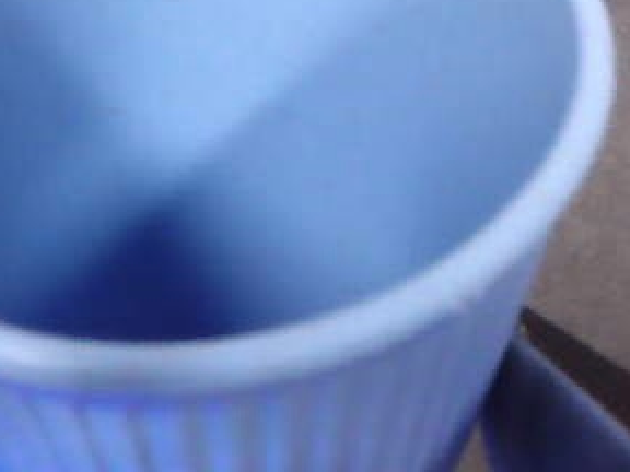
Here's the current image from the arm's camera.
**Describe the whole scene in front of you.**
A blue, cup-like container with a smooth, pale rim and a ridged outside fills most of the view, and its inside is partly in dark shadow. Behind it on the right is a plain brownish-grey surface. A dark, blurry shape, possibly part of my gripper, shows at the lower right.

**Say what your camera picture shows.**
It shows a blurry close-up looking into a blue, ridged, cup-like container, with a brownish-grey surface and a dark shape to its right.

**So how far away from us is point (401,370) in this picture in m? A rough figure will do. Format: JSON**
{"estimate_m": 0.07}

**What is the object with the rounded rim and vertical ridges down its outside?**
A blue cup or similar container

